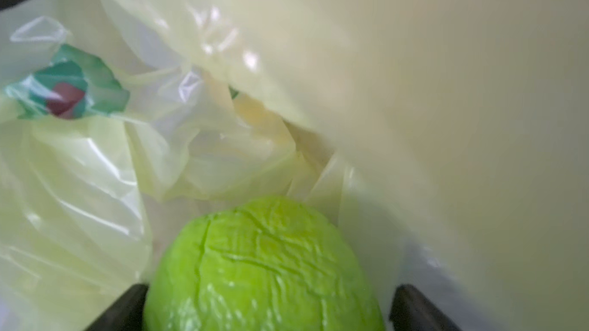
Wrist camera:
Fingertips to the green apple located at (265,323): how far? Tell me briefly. Looks like 2.6 centimetres.
